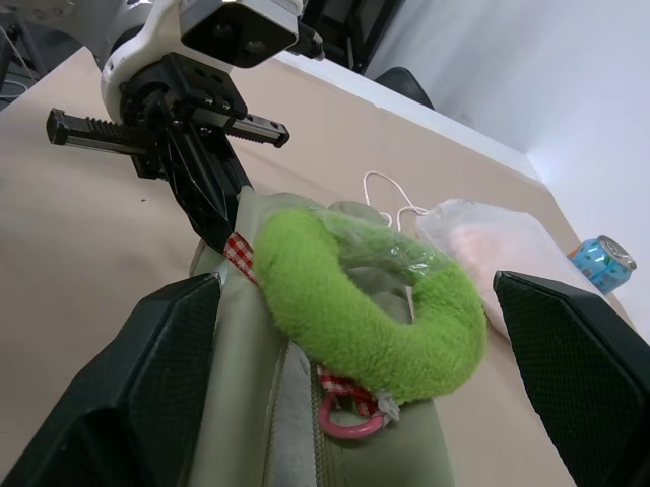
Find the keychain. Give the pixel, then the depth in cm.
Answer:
(366, 305), 9.7 cm

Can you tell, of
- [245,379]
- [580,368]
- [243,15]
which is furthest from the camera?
[243,15]

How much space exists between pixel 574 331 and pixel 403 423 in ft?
0.157

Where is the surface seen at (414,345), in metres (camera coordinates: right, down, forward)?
(0.024, 0.025, 0.099)

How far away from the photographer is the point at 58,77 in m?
0.361

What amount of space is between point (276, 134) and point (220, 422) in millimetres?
160

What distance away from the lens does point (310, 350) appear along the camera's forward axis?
3.77 inches

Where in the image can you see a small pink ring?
[350,422]

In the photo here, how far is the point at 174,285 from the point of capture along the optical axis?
8.6 cm

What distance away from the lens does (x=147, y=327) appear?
0.224ft

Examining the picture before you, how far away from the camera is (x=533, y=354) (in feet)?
0.277

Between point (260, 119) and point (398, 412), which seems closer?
point (398, 412)

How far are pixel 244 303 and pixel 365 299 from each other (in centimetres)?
3.2

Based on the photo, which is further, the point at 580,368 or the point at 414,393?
the point at 414,393

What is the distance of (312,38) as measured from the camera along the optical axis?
0.619 feet

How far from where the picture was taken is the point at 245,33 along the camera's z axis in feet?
0.548

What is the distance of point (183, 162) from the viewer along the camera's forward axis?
0.165m

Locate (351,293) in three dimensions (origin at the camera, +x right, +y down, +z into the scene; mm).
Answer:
(8, 12, 97)

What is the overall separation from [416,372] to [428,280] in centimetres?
3.0
